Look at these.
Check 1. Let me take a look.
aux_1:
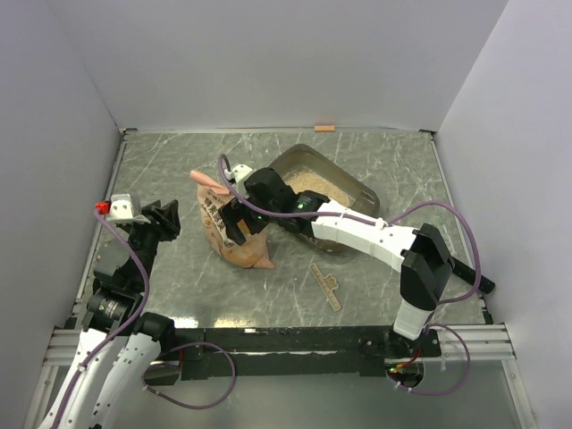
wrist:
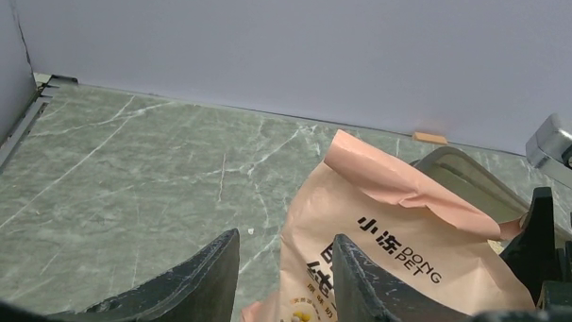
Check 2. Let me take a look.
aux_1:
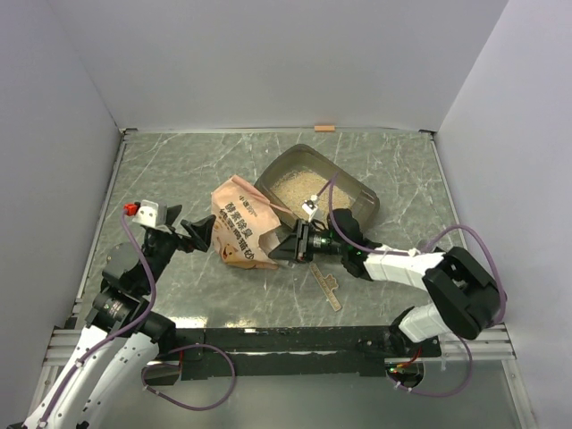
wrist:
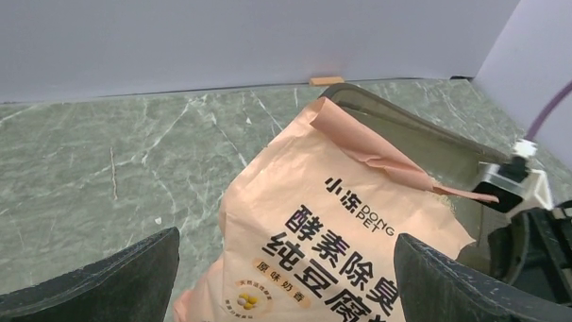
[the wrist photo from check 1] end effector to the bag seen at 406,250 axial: 5.3 cm
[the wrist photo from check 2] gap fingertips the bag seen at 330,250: 11.9 cm
